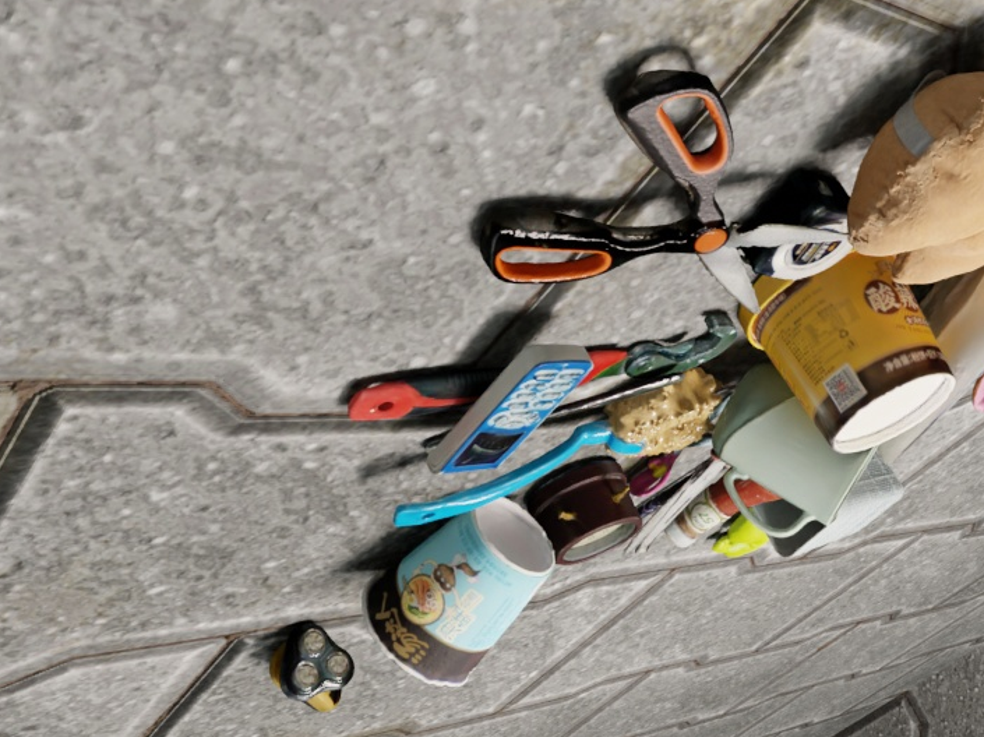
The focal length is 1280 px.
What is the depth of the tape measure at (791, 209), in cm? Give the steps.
Opposite edges: (798, 167), (798, 280)
Physical size across the line of sight ≈ 6.8 cm
Size in the image = 280 − 167 = 113 px
Depth = focal length × physical size ÷ size in the image = 1280 × 6.8 ÷ 113 = 77.0 cm
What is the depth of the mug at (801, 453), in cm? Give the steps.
Opposite edges: (729, 398), (844, 499)
Physical size across the line of sight ≈ 11.0 cm
Size in the image = √((844 − 729)² + (499 − 398)²) = 153 px
Depth = focal length × physical size ÷ size in the image = 1280 × 11.0 ÷ 153 = 92.0 cm
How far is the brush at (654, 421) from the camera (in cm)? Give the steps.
Opposite edges: (395, 527), (719, 388)
Physical size across the line of sight ≈ 24.3 cm
Size in the image = √((719 − 395)² + (527 − 388)²) = 353 px
Depth = focal length × physical size ÷ size in the image = 1280 × 24.3 ÷ 353 = 88.1 cm
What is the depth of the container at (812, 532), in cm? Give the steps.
Opposite edges: (766, 534), (899, 480)
Physical size across the line of sight ≈ 13.2 cm
Size in the image = √((899 − 766)² + (534 − 480)²) = 144 px
Depth = focal length × physical size ÷ size in the image = 1280 × 13.2 ÷ 144 = 117.3 cm
